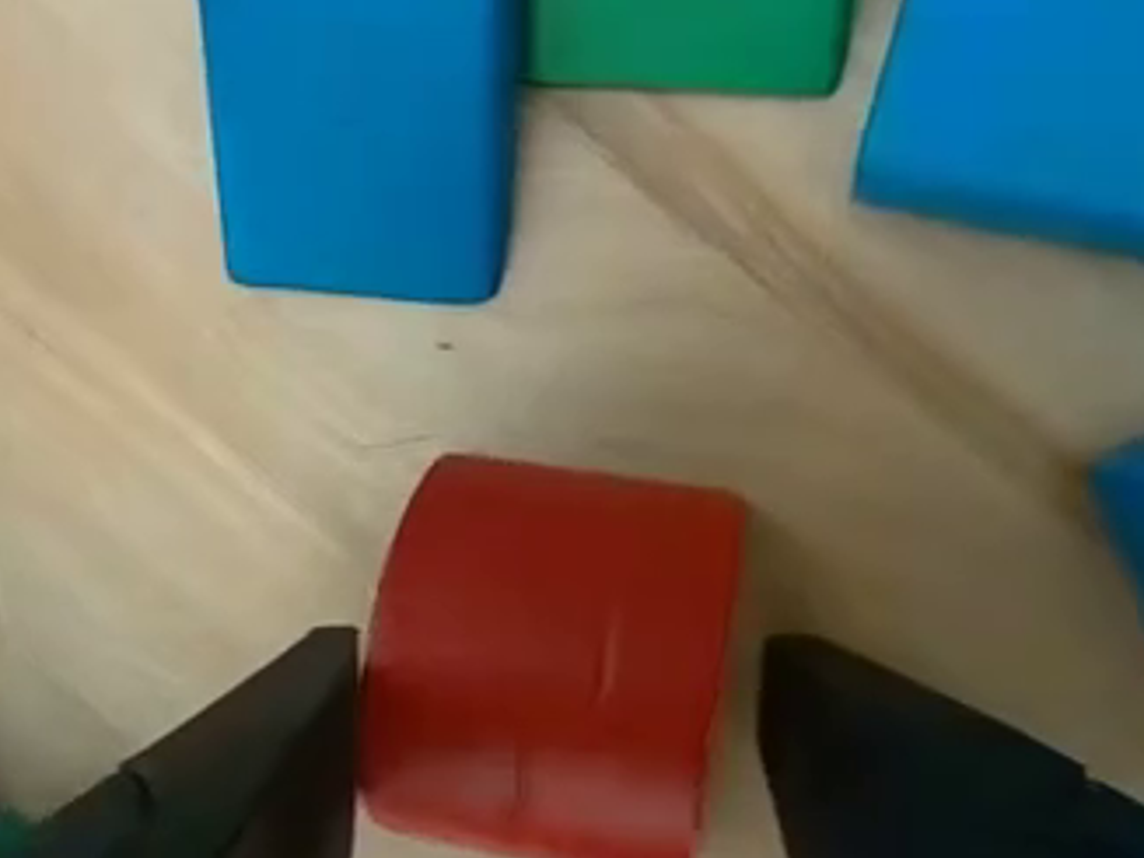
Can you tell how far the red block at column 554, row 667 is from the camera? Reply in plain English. In camera coordinates, the red block at column 554, row 667 has a depth of 9 centimetres.
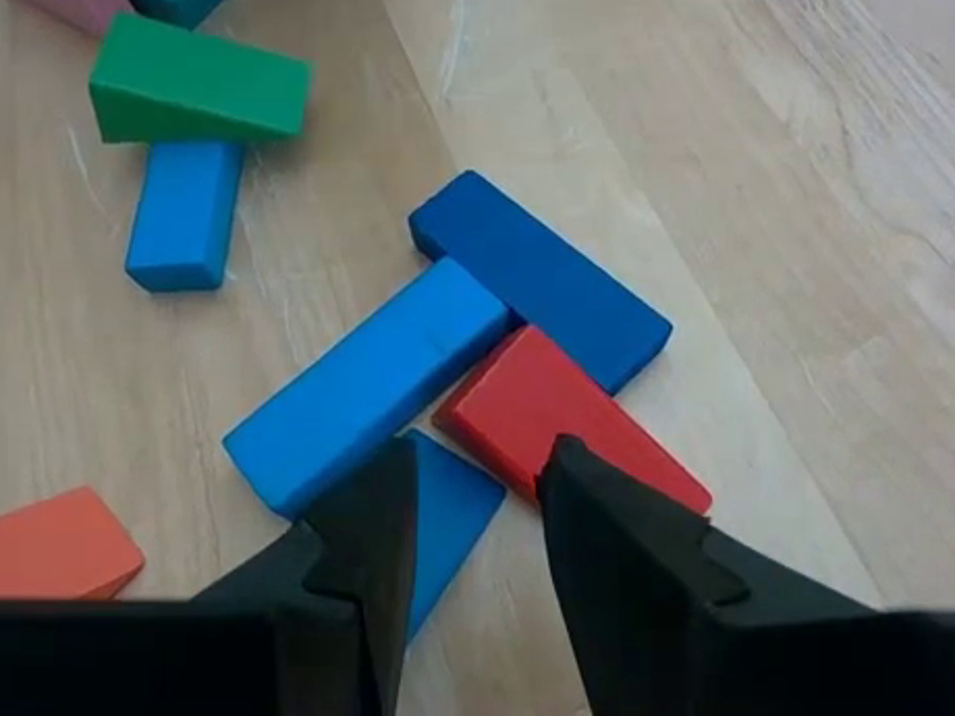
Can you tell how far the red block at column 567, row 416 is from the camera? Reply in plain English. In camera coordinates, the red block at column 567, row 416 has a depth of 15 centimetres.
